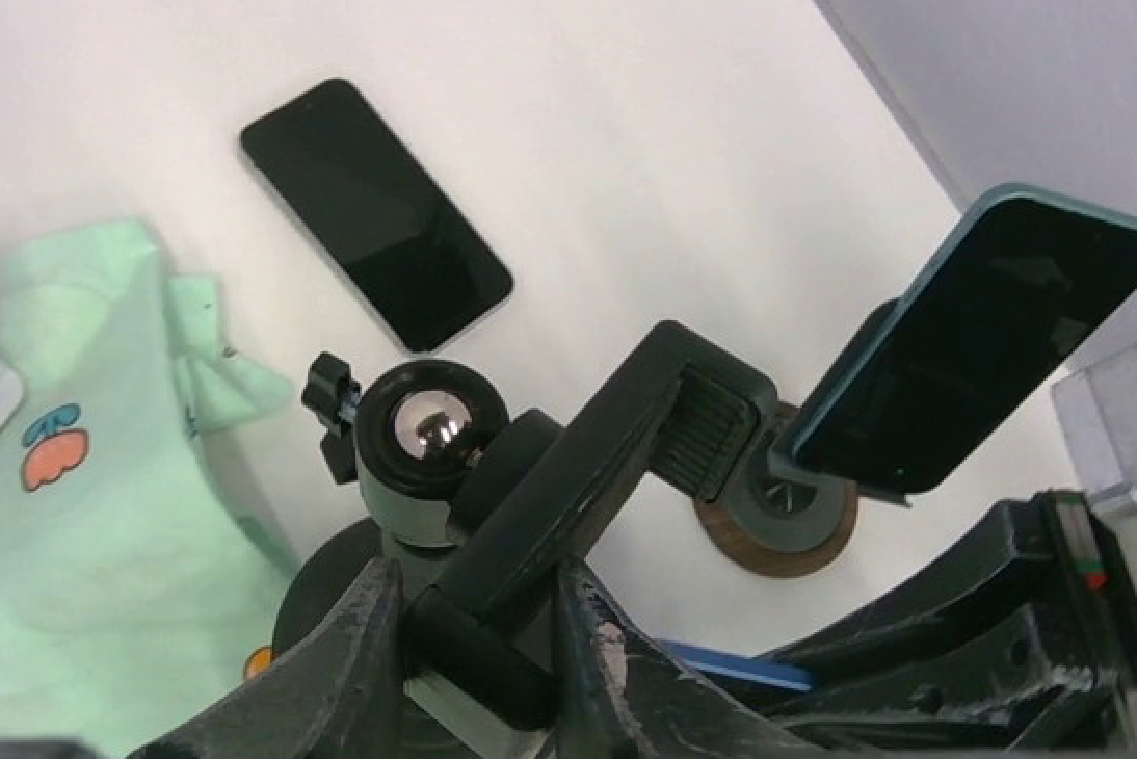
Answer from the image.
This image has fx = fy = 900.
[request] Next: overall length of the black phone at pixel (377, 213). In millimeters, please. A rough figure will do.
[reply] 146 millimeters or so.
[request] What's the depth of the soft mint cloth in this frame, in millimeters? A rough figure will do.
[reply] Somewhere near 344 millimeters.
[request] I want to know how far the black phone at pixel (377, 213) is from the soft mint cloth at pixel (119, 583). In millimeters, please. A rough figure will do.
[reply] Best guess: 218 millimeters.
